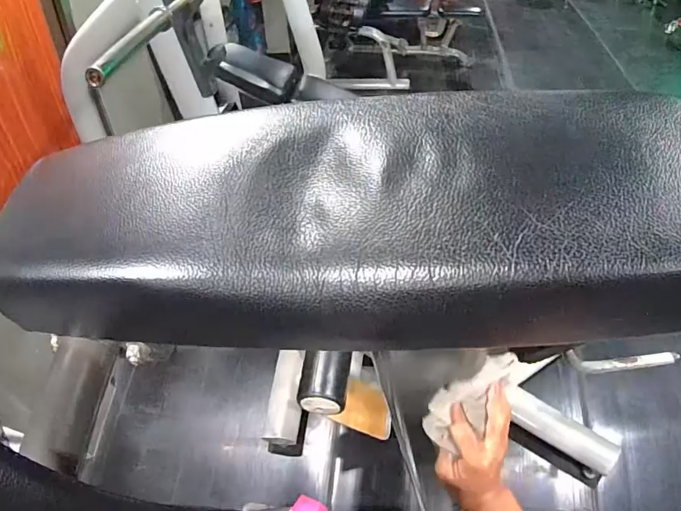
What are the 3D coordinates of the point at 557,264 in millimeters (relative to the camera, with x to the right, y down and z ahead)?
(97, 5, 202)

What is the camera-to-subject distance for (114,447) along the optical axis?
1560 mm

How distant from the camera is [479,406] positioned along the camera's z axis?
1.334 ft

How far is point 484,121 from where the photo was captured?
26.0 centimetres

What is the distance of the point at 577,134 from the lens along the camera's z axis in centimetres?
23.8

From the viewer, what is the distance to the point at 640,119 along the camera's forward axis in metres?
0.24

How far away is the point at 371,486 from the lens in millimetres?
1496

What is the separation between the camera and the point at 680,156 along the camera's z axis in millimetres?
214

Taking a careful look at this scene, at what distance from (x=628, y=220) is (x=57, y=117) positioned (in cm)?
171.4

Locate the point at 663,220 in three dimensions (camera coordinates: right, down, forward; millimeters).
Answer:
(156, -16, 196)

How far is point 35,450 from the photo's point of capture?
0.26 metres

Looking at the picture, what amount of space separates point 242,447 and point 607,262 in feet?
5.18

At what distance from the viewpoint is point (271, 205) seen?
0.26 meters

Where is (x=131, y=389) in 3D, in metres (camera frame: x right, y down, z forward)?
(-0.849, 0.538, 1.763)
